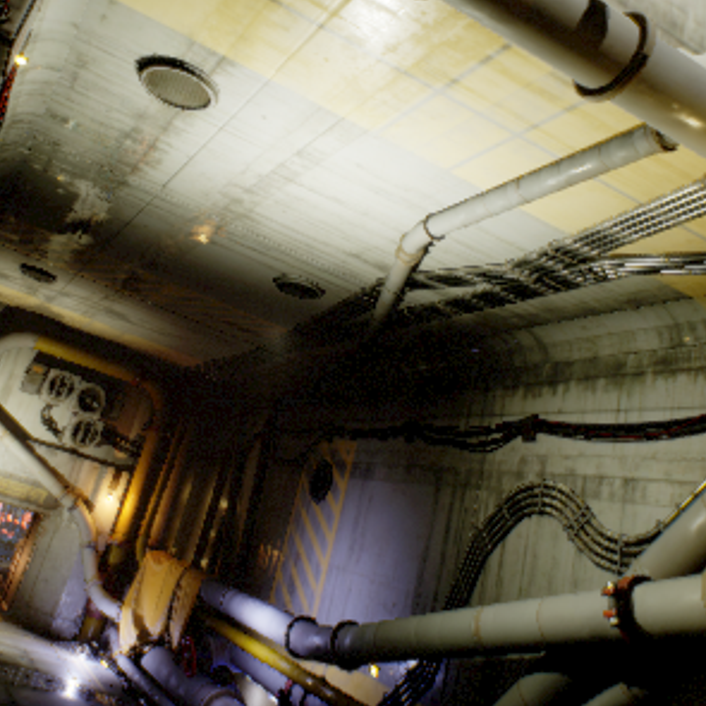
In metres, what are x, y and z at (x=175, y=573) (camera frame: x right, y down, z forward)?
(-4.07, 4.77, 18.11)

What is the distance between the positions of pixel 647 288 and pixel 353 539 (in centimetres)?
756

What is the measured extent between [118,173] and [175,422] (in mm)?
13191

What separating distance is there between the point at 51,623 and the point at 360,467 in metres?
9.81

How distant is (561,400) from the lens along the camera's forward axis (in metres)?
11.2

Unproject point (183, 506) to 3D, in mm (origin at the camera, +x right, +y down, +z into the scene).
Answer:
(-4609, 3891, 21108)

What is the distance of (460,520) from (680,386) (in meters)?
4.07

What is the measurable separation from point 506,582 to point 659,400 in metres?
3.21

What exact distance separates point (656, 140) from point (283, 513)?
13067 mm

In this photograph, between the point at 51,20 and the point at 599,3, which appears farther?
the point at 51,20

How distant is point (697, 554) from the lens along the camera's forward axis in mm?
8062

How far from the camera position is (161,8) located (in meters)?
6.05

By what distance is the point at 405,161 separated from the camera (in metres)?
7.67

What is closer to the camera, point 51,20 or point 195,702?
point 51,20

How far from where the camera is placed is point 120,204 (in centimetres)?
1079

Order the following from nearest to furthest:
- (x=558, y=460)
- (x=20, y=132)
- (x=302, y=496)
1. (x=20, y=132)
2. (x=558, y=460)
3. (x=302, y=496)

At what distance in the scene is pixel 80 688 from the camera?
1542cm

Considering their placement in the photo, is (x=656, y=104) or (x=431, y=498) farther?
(x=431, y=498)

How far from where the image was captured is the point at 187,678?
51.9 ft

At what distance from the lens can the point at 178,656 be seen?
16.6 metres

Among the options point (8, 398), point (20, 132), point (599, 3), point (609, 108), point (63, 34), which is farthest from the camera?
point (8, 398)

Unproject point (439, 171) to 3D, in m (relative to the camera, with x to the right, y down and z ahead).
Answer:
(0.86, -1.89, 7.71)

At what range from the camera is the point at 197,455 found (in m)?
21.4
